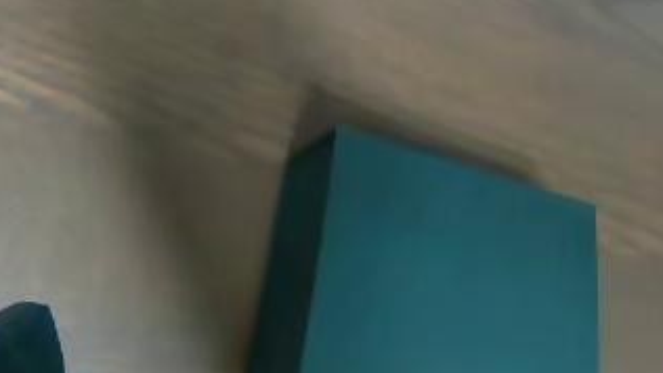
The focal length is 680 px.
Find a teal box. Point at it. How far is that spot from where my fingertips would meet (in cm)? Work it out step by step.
Where the fingertips would meet: at (360, 340), depth ≈ 9.5 cm
Teal box: at (424, 357), depth ≈ 37.8 cm
Forward = object depth − fingertip depth = 37.8 − 9.5 = 28.3 cm
Right of the fingertips ≈ 3.3 cm
Down from the fingertips ≈ 10.9 cm
Distance = √(forward² + right² + down²) = √(28.3² + 3.3² + 10.9²) = 30.5 cm
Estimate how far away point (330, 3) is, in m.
0.528
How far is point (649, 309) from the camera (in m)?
0.581
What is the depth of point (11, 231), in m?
0.381
